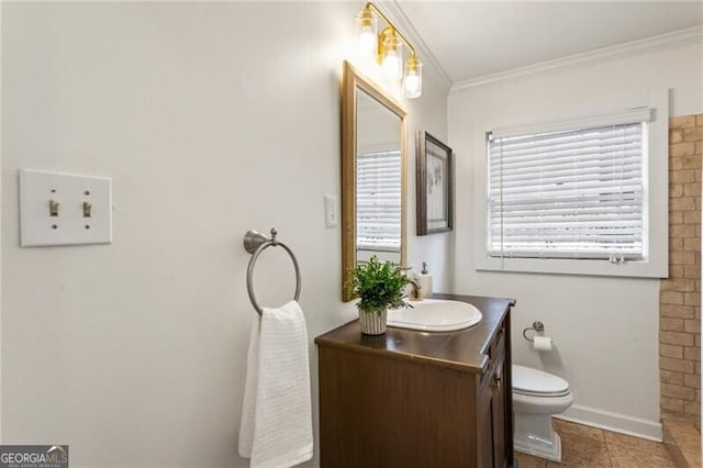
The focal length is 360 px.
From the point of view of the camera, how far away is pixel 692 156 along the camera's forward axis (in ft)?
6.55

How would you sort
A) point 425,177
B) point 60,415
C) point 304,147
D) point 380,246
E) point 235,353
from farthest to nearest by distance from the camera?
point 425,177 > point 380,246 > point 304,147 > point 235,353 > point 60,415

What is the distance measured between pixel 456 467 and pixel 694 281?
1.95m

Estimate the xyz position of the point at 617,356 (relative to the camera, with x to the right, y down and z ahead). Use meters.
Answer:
(1.64, 0.75, 2.21)

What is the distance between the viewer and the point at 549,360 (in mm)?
2379

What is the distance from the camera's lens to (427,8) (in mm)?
1725

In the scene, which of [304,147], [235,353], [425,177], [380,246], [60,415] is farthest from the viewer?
[425,177]

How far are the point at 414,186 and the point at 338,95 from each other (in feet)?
2.62

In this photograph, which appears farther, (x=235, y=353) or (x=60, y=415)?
(x=235, y=353)

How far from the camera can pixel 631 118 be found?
2.11m

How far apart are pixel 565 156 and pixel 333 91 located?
1766 millimetres

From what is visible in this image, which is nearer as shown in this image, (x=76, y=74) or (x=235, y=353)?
(x=76, y=74)

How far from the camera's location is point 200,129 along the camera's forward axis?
2.70 feet

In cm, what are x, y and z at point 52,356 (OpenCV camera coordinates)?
(-49, 20, 59)

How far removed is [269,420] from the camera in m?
0.84

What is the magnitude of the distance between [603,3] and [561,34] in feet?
0.89

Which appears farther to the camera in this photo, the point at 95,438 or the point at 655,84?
the point at 655,84

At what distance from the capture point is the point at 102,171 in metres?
0.65

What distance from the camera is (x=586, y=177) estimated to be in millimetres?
2262

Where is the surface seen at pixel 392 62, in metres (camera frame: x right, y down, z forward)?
(0.17, -0.71, 1.48)

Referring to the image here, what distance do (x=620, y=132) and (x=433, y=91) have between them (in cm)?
115

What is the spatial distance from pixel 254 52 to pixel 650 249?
2365 millimetres

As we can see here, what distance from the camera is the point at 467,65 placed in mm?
2352
